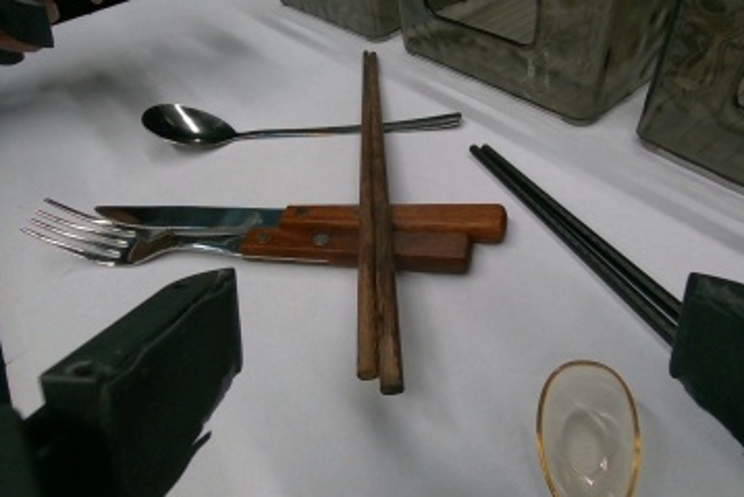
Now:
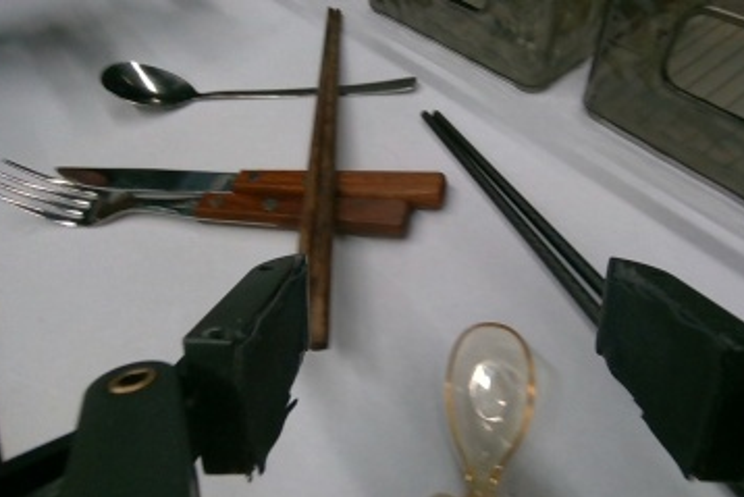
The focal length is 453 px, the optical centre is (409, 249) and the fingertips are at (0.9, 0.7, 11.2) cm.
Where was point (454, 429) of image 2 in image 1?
[550, 483]
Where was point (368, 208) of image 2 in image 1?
[428, 242]
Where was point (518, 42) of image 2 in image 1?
[566, 76]
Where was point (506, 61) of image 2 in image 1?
[552, 95]
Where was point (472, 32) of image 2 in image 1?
[516, 68]
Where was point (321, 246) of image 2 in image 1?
[385, 281]
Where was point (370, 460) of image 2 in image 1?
out of view
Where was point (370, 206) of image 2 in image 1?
[430, 240]
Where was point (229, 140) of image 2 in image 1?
[273, 177]
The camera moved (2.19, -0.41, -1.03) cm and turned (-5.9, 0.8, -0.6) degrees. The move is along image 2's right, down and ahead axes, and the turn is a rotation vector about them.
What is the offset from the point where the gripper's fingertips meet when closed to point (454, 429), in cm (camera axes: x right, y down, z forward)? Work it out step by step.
Match in image 1: (550, 483)
Lens distortion: small
Corrected for the turn = (550, 483) rotated by (5.9, -0.8, 0.6) degrees = (535, 427)
Parallax in x = 535 − 454 = 81 px
Pixels from centre = 535 − 409 = 126 px
Depth = (focal length × move right − pixels from centre × move ahead) / parallax = (453 × 2.19 − 126 × (-1.03)) / 81 = (992.07 − (-129.78)) / 81 = 1121.85 / 81 = 13.8 cm
Right of the camera = (x − centre x) × depth / focal length = (454 − 409) × 13.8 / 453 = 1.4 cm
Down from the camera = (y − centre y) × depth / focal length = (429 − 249) × 13.8 / 453 = 5.5 cm
Offset = (right, down, depth) − fingertips = (1.4, 5.5, 13.8) − (0.9, 0.7, 11.2) = (0.5, 4.8, 2.6) cm
Between the fingers? no
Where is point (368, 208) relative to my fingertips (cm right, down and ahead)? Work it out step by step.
Match in image 1: (428, 242)
Lens distortion: small
Corrected for the turn = (428, 242) rotated by (5.9, -0.8, 0.6) degrees = (422, 195)
Parallax in x = 422 − 368 = 54 px
Pixels from centre = 422 − 409 = 13 px
Depth = (focal length × move right − pixels from centre × move ahead) / parallax = (453 × 2.19 − 13 × (-1.03)) / 54 = (992.07 − (-13.39)) / 54 = 1005.46 / 54 = 18.6 cm
Right of the camera = (x − centre x) × depth / focal length = (368 − 409) × 18.6 / 453 = -1.7 cm
Down from the camera = (y − centre y) × depth / focal length = (208 − 249) × 18.6 / 453 = -1.7 cm
Offset = (right, down, depth) − fingertips = (-1.7, -1.7, 18.6) − (0.9, 0.7, 11.2) = (-2.6, -2.4, 7.4) cm
Between the fingers? no
